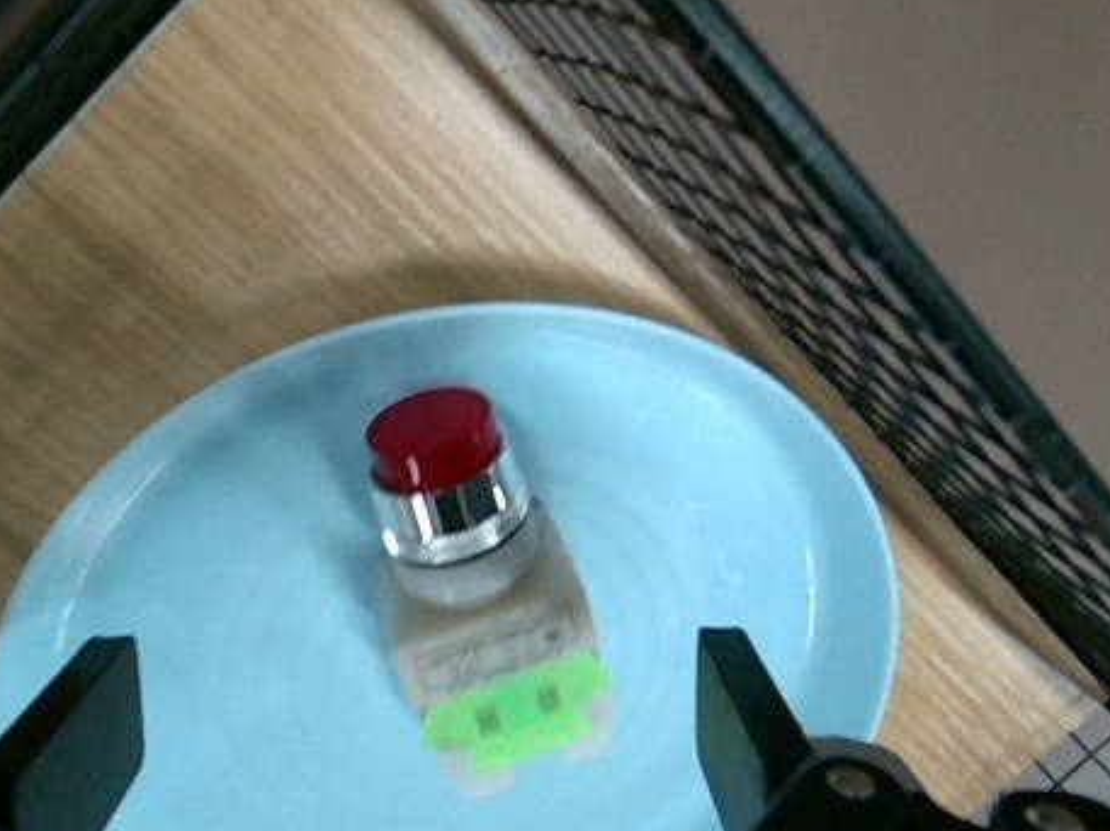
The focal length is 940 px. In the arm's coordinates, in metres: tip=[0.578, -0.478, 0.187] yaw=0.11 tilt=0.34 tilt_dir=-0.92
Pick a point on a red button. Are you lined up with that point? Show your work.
Red button: at (465, 594)
Where the gripper would land: (423, 648)
Gap right in the picture: about 0.008 m
Gap up in the picture: about 0.008 m
Picture right, in the arm's axes = (cos(yaw), sin(yaw)) = (cos(0.11), sin(0.11)) = (0.994, 0.110)
Picture up, in the arm's axes = (-sin(yaw), cos(yaw)) = (-0.110, 0.994)
Move = gap right * picture right + gap up * picture up = 0.008 * (0.994, 0.110) + 0.008 * (-0.110, 0.994) = (0.007, 0.009) m
New position = tip + move = (0.578, -0.478) + (0.007, 0.009) = (0.585, -0.469) m
Distance to move = sqrt(0.007^2 + 0.009^2) = 0.011 m
Lined up (within 0.02 m)? 0.011 < 0.02, so yes
